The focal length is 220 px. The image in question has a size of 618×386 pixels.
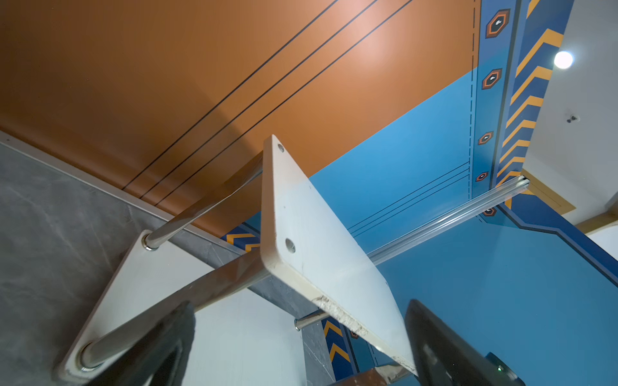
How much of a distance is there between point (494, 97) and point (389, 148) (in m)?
0.272

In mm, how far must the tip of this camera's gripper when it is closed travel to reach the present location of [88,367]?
335

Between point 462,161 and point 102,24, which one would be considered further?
point 462,161

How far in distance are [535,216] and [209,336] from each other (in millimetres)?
1074

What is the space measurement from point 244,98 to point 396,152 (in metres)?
0.419

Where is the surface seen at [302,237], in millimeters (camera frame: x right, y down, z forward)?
(1, 43, 206)

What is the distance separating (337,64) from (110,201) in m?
0.500

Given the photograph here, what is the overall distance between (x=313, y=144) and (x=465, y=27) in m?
0.355

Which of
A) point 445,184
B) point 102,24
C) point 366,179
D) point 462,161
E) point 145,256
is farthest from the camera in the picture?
point 445,184

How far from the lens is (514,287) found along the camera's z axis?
2.333 feet

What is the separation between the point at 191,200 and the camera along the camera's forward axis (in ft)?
1.775

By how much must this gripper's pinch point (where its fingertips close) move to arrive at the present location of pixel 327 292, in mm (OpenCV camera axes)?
(25, 37, 103)

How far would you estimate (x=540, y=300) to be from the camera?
26.38 inches

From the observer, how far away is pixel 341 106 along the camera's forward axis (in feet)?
1.524

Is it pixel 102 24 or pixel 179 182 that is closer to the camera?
pixel 102 24

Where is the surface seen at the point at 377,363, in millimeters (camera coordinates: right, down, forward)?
(283, 606, 806)

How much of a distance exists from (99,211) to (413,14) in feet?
2.130

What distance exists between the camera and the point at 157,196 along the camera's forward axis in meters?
0.508

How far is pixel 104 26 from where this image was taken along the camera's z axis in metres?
0.300

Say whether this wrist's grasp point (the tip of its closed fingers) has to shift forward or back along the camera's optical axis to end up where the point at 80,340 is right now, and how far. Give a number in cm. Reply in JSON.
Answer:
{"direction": "forward", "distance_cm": 16.7}

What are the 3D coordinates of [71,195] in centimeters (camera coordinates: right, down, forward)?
(-39.3, 1.0, 37.0)

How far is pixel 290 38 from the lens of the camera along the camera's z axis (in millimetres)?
360

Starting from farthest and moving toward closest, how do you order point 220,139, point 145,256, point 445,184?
1. point 445,184
2. point 220,139
3. point 145,256

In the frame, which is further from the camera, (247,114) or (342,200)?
(342,200)

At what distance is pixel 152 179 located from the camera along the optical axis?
1.562 feet

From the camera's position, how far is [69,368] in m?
0.251

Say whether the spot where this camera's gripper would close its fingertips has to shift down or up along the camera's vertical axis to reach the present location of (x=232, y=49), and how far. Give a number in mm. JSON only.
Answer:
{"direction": "up", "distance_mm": 264}
